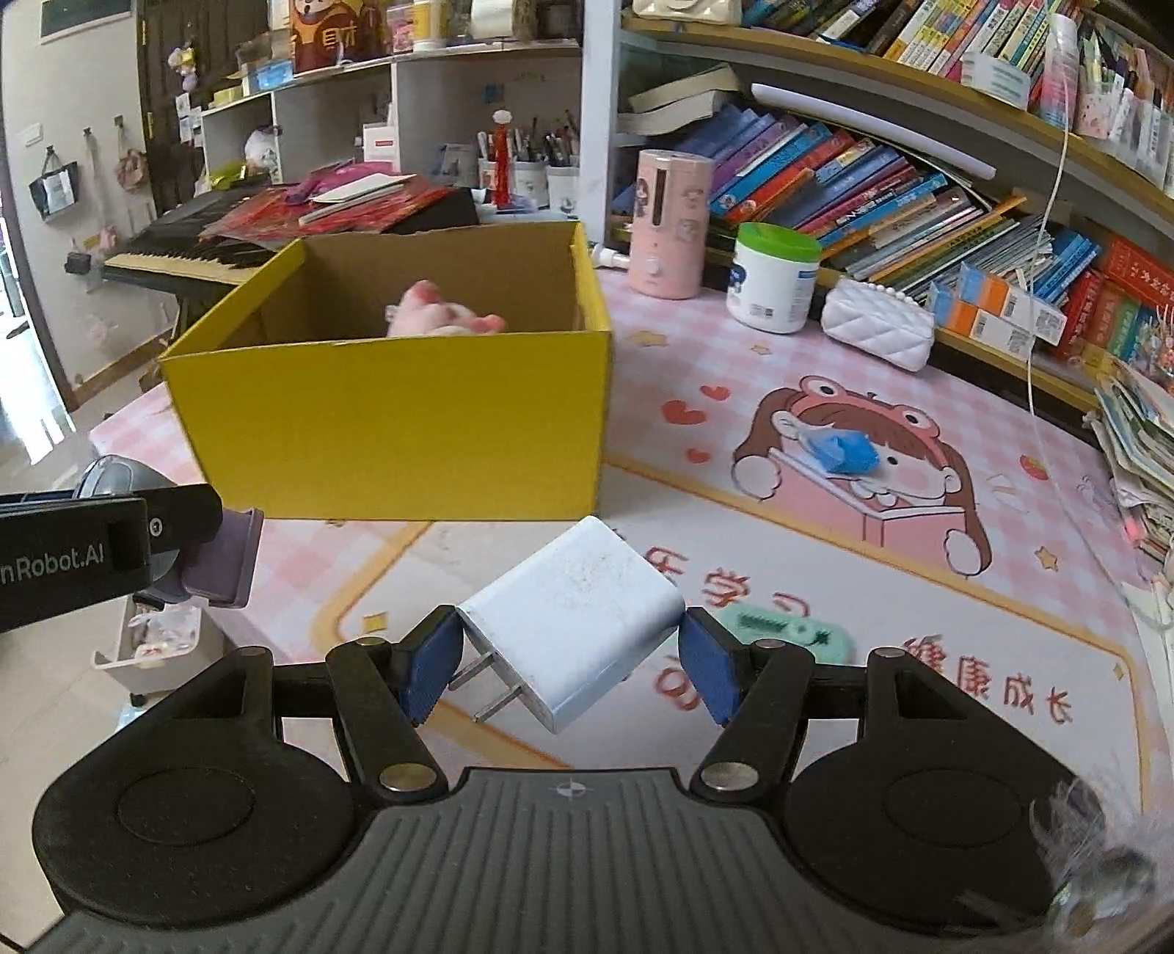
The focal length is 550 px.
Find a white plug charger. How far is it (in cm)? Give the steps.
Position in the image: (580, 624)
Endpoints: (508, 572), (608, 691)
Size in pixels = sqrt((608 - 508)^2 + (691 - 572)^2) = 155 px
True size ≈ 3.9 cm
Distance = focal length * true size / size in pixels = 550 * 3.9 / 155 = 13.8 cm
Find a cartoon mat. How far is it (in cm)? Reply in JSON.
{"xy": [918, 588], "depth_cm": 27.8}
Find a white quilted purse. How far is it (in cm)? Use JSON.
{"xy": [877, 323], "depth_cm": 46.9}
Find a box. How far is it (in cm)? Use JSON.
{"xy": [389, 434], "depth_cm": 26.4}
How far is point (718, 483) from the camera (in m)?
0.34
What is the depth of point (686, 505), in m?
0.33
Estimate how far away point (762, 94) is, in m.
0.48
